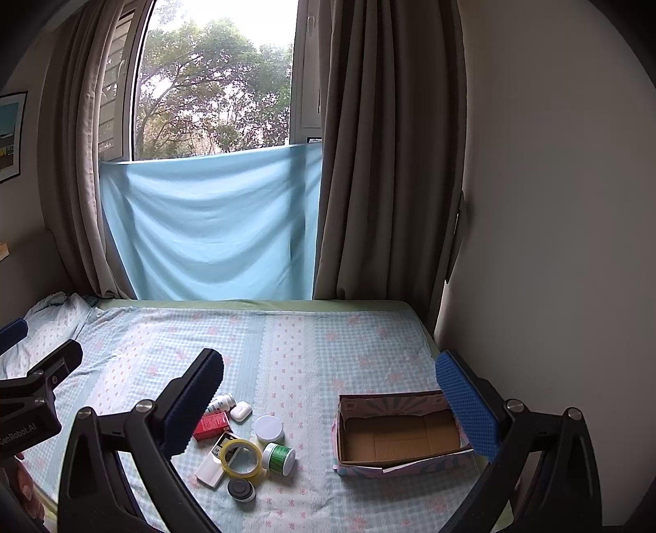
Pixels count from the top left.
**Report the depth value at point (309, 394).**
The depth is 64.6 cm.

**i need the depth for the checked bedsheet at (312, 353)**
Looks like 78.4 cm.

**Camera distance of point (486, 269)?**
I'd estimate 74.9 cm.

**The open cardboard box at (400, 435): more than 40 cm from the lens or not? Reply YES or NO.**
YES

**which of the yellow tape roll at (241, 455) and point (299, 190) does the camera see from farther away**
Point (299, 190) is more distant.

